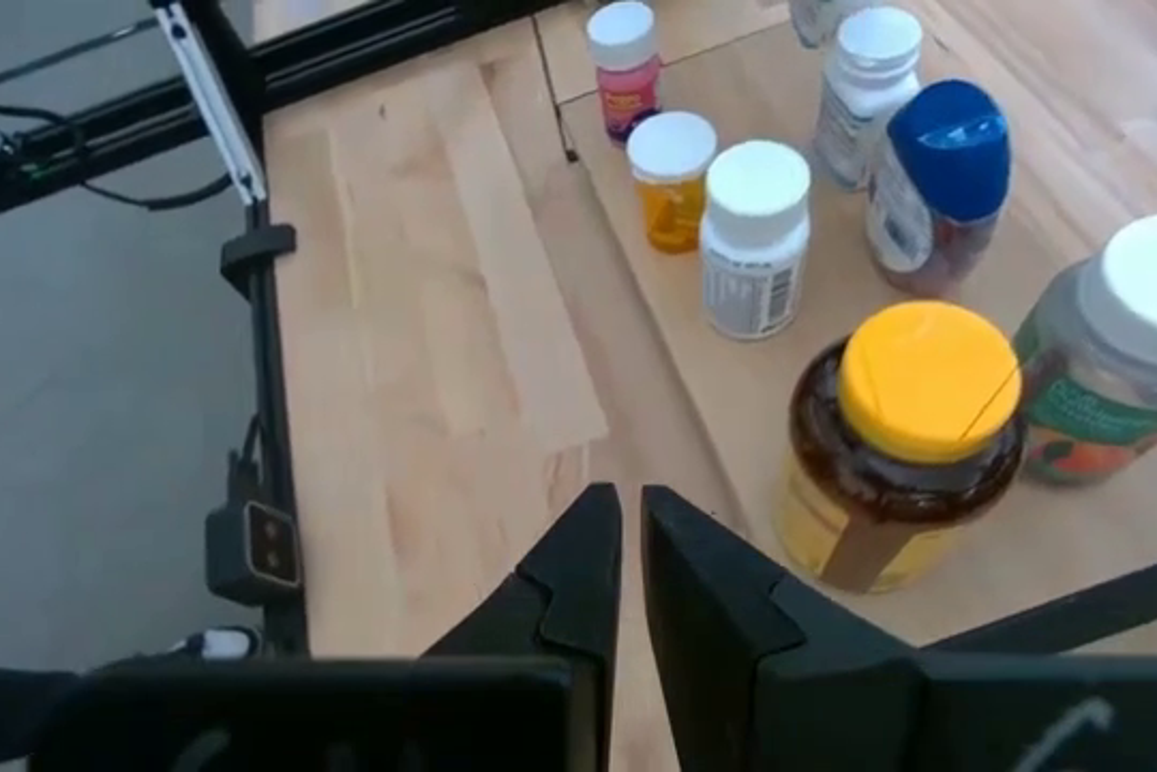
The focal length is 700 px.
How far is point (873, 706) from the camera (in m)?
0.044
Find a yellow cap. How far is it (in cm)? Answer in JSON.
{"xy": [928, 361], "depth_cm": 19.8}
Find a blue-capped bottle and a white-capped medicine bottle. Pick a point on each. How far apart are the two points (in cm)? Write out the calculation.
Blue-capped bottle: pixel (943, 164), depth ≈ 29.1 cm
White-capped medicine bottle: pixel (757, 224), depth ≈ 28.9 cm
Gap across the image ≈ 8.3 cm
Depth gap = 29.1 − 28.9 = 0.2 cm
Straight-line distance = √(gap across the image² + depth gap²) = √(8.3² + 0.2²) = 8.3 cm
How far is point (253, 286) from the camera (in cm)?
51.7
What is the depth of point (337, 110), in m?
0.600
